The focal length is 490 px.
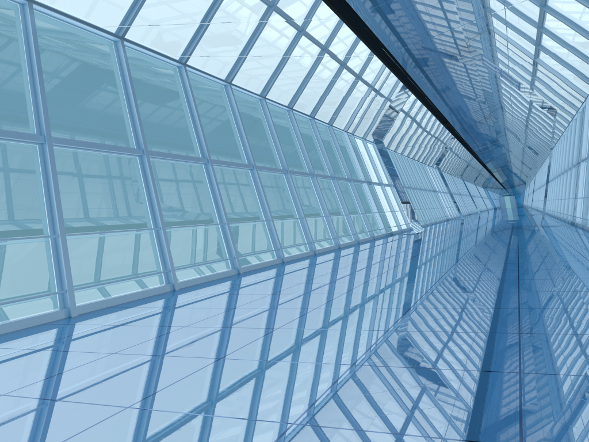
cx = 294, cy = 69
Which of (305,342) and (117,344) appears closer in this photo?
(305,342)

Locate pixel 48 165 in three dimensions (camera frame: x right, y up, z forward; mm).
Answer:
(-3324, -1301, 6583)

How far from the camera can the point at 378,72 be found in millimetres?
9799

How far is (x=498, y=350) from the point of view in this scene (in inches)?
129

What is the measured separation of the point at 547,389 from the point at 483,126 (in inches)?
662

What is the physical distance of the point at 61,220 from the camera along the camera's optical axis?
628 cm

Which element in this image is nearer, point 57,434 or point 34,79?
point 57,434

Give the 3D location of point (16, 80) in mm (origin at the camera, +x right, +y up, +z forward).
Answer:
(-29701, -1249, 52010)

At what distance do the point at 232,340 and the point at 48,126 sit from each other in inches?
167

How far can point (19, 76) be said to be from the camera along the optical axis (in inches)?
2051

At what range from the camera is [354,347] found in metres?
3.59

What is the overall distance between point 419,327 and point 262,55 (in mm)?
6139

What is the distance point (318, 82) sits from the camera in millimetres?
11380

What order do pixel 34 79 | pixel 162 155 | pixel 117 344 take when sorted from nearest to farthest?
pixel 117 344 → pixel 34 79 → pixel 162 155

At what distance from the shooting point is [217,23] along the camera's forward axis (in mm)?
7682

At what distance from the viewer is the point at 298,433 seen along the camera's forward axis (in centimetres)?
223

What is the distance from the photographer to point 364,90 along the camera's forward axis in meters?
11.7

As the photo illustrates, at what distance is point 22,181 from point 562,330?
54804mm

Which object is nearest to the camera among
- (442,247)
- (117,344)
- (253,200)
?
(117,344)

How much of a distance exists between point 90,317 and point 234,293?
1.89 metres

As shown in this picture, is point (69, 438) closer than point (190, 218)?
Yes

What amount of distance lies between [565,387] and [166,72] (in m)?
46.8

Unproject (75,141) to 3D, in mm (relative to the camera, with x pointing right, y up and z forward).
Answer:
(-3234, -1074, 7195)
